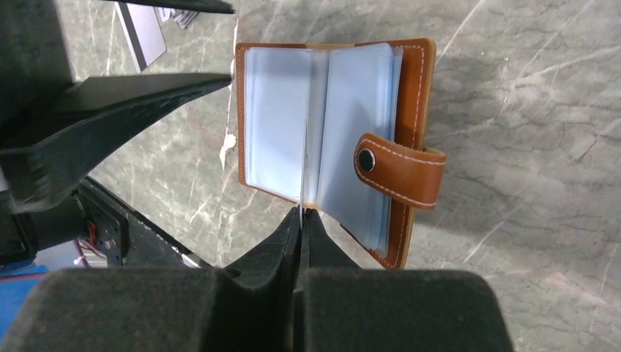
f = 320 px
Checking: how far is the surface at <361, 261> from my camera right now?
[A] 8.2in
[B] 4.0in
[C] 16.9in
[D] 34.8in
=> [A] 8.2in
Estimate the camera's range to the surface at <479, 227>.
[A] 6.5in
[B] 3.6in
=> [A] 6.5in
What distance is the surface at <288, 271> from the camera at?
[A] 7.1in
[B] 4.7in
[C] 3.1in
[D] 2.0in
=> [C] 3.1in
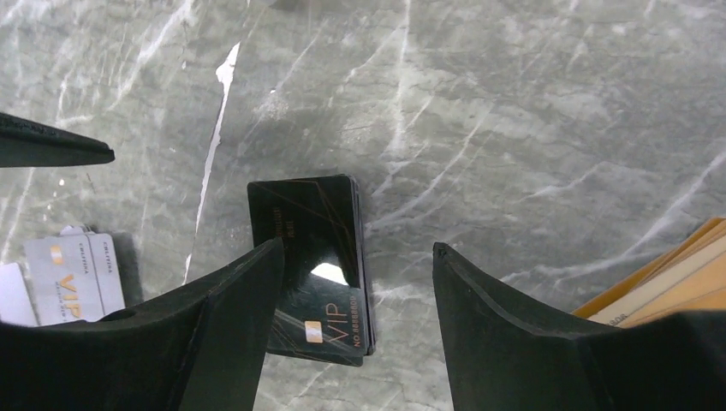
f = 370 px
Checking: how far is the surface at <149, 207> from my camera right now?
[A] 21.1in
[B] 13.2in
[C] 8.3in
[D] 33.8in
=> [C] 8.3in
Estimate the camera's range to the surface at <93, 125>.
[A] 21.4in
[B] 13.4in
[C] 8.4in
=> [C] 8.4in
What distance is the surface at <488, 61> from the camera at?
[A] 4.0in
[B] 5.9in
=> [B] 5.9in
